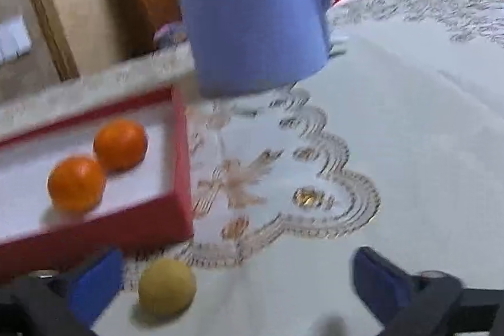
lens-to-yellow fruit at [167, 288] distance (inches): 7.5
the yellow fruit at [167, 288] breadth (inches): 1.1
